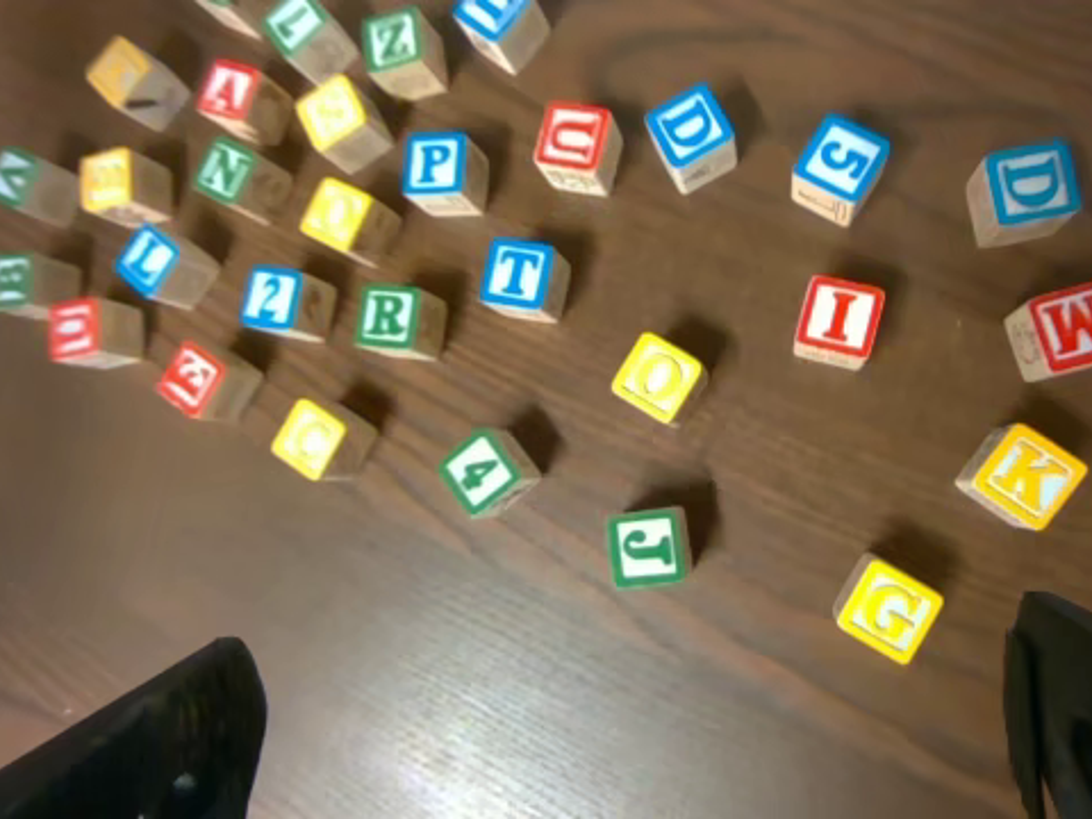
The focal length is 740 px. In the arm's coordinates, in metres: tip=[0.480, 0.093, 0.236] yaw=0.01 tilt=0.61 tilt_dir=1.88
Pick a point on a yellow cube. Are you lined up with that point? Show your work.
Yellow cube: at (886, 606)
Going straight down, the gripper lands at: (720, 568)
Error right in the image ≈ 0.065 m
Error up in the image ≈ -0.012 m
Image right, in the arm's axes = (cos(yaw), sin(yaw)) = (cos(0.01), sin(0.01)) = (1.000, 0.010)
Image up, in the arm's axes = (-sin(yaw), cos(yaw)) = (-0.010, 1.000)
Move = error right * image right + error up * image up = 0.065 * (1.000, 0.010) + (-0.012) * (-0.010, 1.000) = (0.065, -0.011) m
Goal = tip + move = (0.480, 0.093) + (0.065, -0.011) = (0.545, 0.082) m
Length of the move = sqrt(0.065^2 + (-0.011)^2) = 0.066 m
Lined up (within 0.02 m)? 0.066 >= 0.02, so no
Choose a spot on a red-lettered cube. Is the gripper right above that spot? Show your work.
Red-lettered cube: at (836, 331)
Going straight down, the gripper lands at: (720, 568)
Error right in the image ≈ 0.050 m
Error up in the image ≈ 0.098 m
Image right, in the arm's axes = (cos(yaw), sin(yaw)) = (cos(0.01), sin(0.01)) = (1.000, 0.010)
Image up, in the arm's axes = (-sin(yaw), cos(yaw)) = (-0.010, 1.000)
Move = error right * image right + error up * image up = 0.050 * (1.000, 0.010) + 0.098 * (-0.010, 1.000) = (0.049, 0.099) m
Goal = tip + move = (0.480, 0.093) + (0.049, 0.099) = (0.529, 0.192) m
Length of the move = sqrt(0.049^2 + 0.099^2) = 0.110 m
Lined up (within 0.02 m)? 0.110 >= 0.02, so no
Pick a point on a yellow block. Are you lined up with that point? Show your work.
Yellow block: at (310, 435)
Going straight down, the gripper lands at: (720, 568)
Error right in the image ≈ -0.188 m
Error up in the image ≈ 0.060 m
Image right, in the arm's axes = (cos(yaw), sin(yaw)) = (cos(0.01), sin(0.01)) = (1.000, 0.010)
Image up, in the arm's axes = (-sin(yaw), cos(yaw)) = (-0.010, 1.000)
Move = error right * image right + error up * image up = -0.188 * (1.000, 0.010) + 0.060 * (-0.010, 1.000) = (-0.189, 0.058) m
Goal = tip + move = (0.480, 0.093) + (-0.189, 0.058) = (0.291, 0.151) m
Length of the move = sqrt((-0.189)^2 + 0.058^2) = 0.198 m
Lined up (within 0.02 m)? 0.198 >= 0.02, so no
